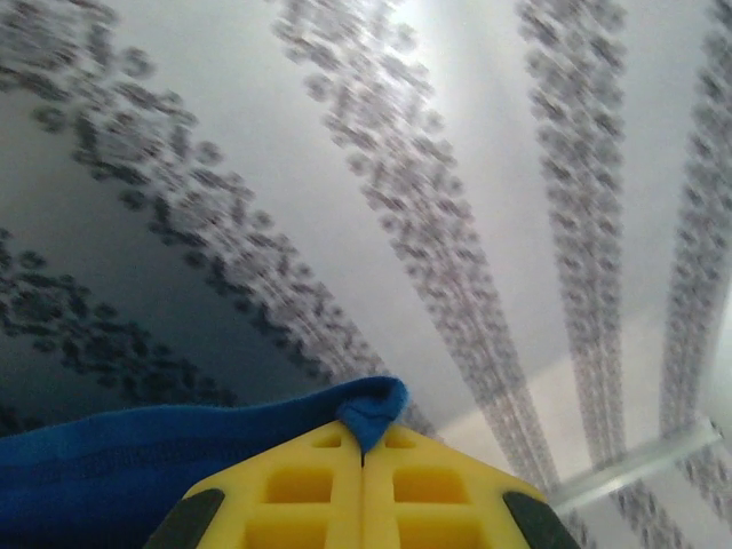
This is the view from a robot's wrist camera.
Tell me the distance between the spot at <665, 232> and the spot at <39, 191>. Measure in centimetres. 53.9 centimetres
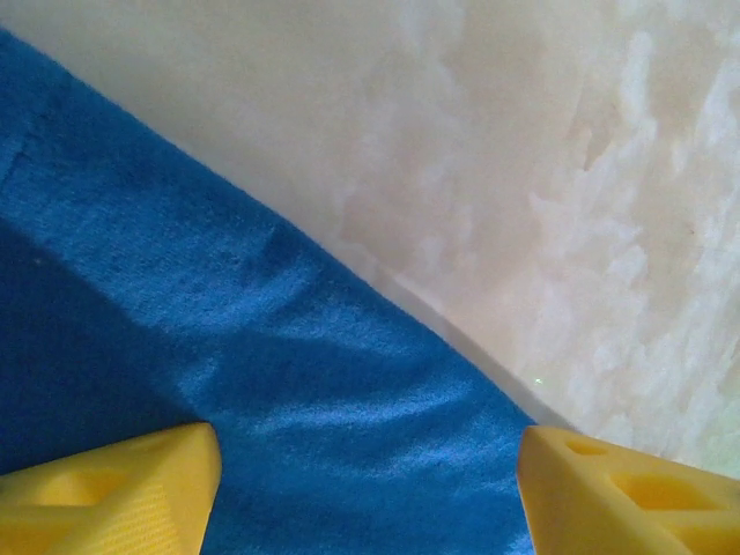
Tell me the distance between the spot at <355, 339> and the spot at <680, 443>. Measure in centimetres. 21.9 centimetres
